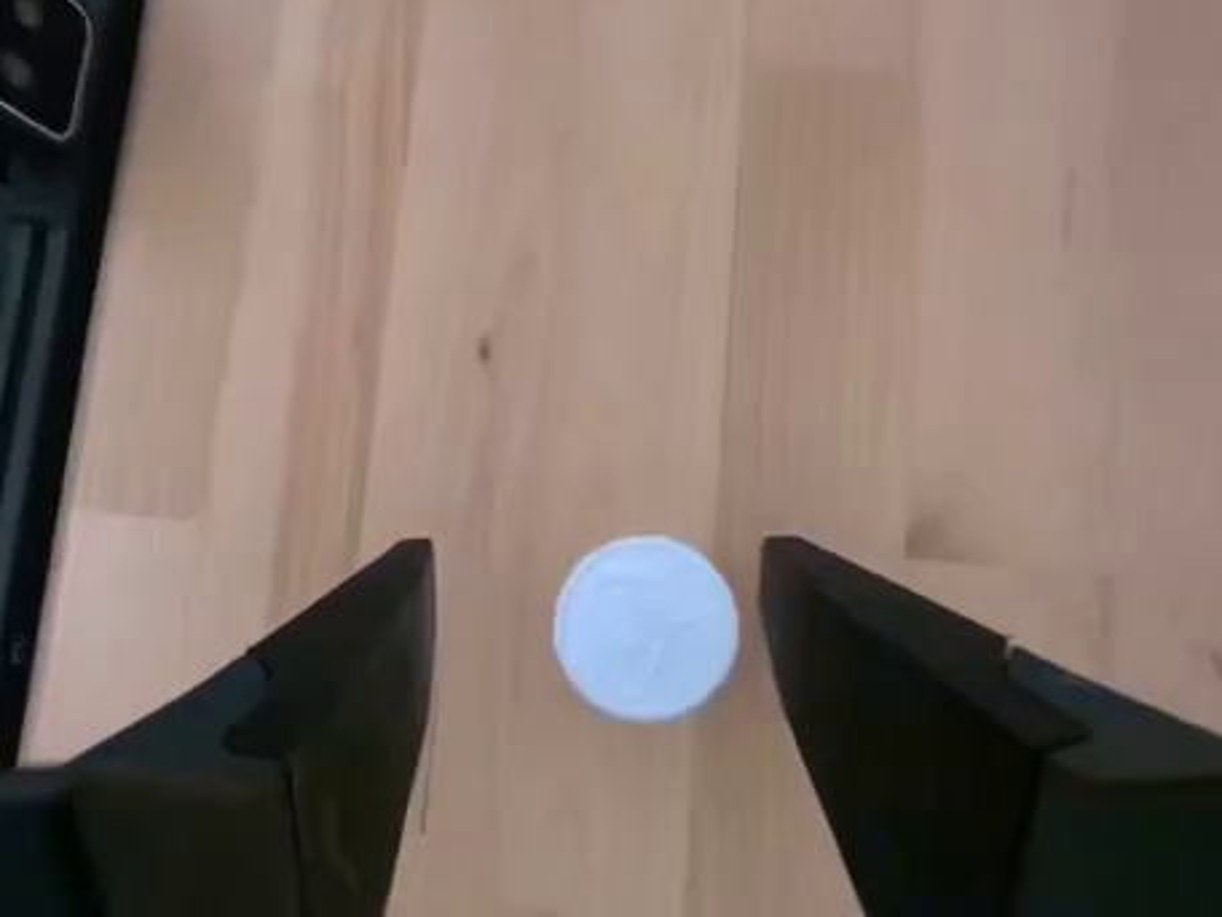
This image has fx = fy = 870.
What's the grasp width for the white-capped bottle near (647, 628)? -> 3.3 centimetres
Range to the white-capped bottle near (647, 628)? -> 15.5 centimetres
